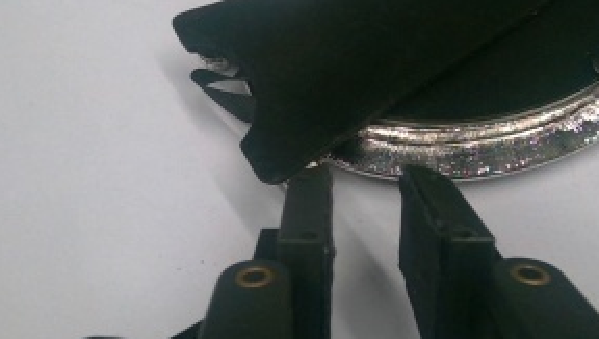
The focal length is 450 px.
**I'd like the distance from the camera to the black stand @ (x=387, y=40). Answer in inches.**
5.8

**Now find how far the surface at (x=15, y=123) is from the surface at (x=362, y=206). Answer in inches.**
4.5

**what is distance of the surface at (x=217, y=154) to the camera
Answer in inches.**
5.6

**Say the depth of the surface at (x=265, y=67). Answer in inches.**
5.6

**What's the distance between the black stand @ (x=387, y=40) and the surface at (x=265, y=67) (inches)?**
1.6

